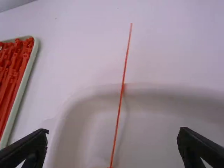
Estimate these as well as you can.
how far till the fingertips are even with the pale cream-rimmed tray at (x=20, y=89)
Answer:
143 millimetres.
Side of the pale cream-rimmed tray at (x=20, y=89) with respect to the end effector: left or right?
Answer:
Left.
